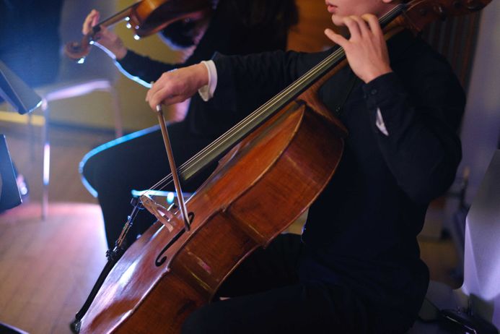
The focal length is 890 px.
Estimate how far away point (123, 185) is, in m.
2.50
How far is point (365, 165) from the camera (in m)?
1.81
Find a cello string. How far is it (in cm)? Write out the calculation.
Location: (269, 105)
Opposite edges: (146, 192), (405, 6)
Span in pixels = √((405 - 146)² + (192 - 6)²) = 319 px
True span ≈ 67.1 cm
Depth = focal length · true span / span in pixels = 890 · 67.1 / 319 = 187.2 cm
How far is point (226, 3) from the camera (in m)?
2.60
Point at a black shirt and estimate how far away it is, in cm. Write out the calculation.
Location: (369, 164)
Opposite edges: (330, 51), (413, 311)
Span in pixels = √((413 - 330)² + (311 - 51)²) = 273 px
True span ≈ 55.0 cm
Depth = focal length · true span / span in pixels = 890 · 55.0 / 273 = 179.3 cm
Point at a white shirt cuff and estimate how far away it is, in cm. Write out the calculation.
Location: (211, 81)
Opposite edges: (205, 101), (212, 61)
Span in pixels = √((212 - 205)² + (101 - 61)²) = 41 px
True span ≈ 9.4 cm
Depth = focal length · true span / span in pixels = 890 · 9.4 / 41 = 204.0 cm
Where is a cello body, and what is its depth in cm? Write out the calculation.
Location: (221, 225)
Opposite edges: (80, 331), (338, 123)
Span in pixels = √((338 - 80)² + (331 - 123)²) = 331 px
True span ≈ 66.1 cm
Depth = focal length · true span / span in pixels = 890 · 66.1 / 331 = 177.7 cm
